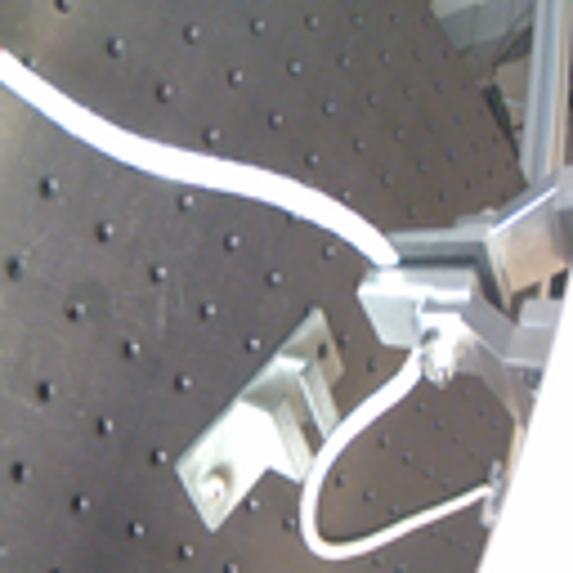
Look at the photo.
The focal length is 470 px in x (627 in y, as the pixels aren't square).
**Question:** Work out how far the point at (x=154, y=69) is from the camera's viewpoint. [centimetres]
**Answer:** About 17.6 centimetres from the camera.

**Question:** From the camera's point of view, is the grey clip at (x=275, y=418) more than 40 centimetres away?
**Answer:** No

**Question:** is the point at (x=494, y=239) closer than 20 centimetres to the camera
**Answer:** Yes

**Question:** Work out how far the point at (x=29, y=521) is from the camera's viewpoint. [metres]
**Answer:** Around 0.147 metres.

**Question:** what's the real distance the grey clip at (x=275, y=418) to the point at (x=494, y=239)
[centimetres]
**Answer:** approx 9.6 centimetres

